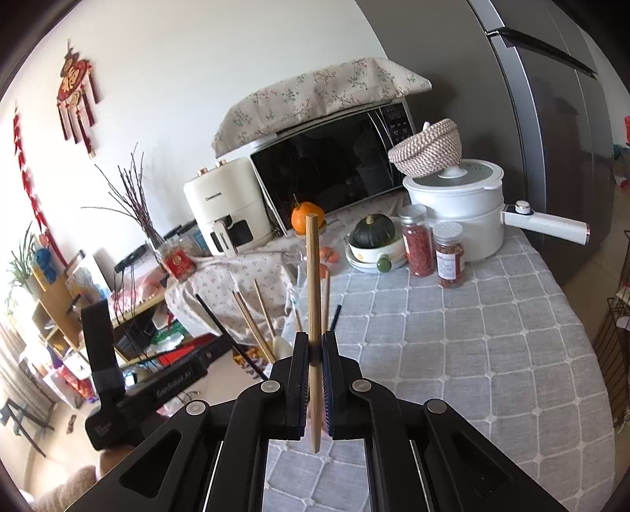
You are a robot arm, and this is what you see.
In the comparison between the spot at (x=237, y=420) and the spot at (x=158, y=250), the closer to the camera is the spot at (x=237, y=420).
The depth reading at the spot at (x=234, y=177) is 638mm.
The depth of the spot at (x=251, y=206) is 695mm.
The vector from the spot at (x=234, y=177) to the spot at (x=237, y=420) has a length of 702mm.
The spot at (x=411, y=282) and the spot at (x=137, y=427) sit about 506mm from each other.
